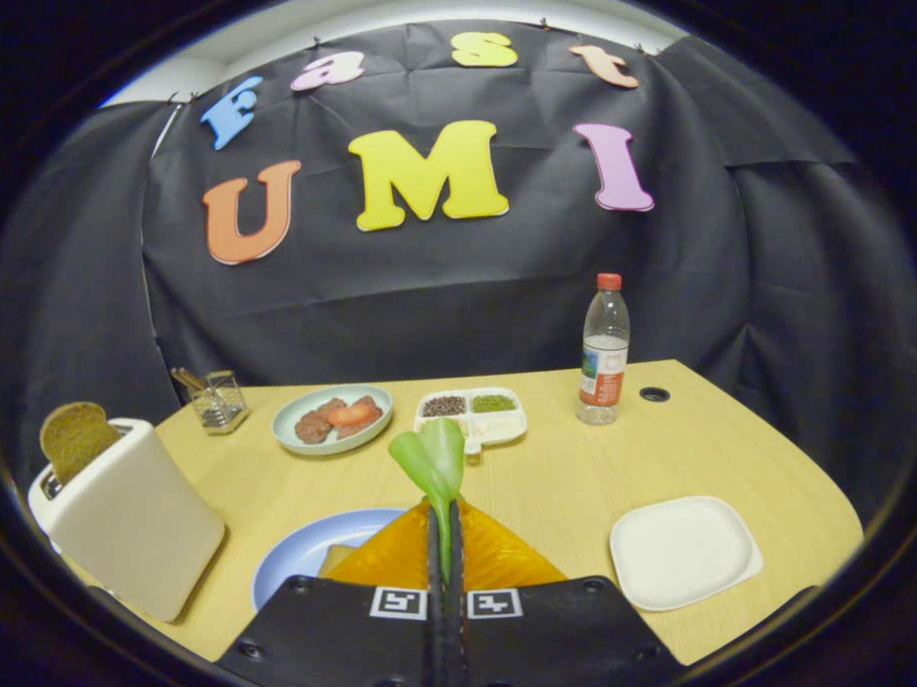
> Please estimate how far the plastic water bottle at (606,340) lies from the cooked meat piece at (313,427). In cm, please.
About 45.1 centimeters, straight-line.
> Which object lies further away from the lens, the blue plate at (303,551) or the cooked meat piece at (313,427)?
The cooked meat piece is farther.
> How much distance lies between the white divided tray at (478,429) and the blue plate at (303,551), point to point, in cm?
28.6 centimeters or so.
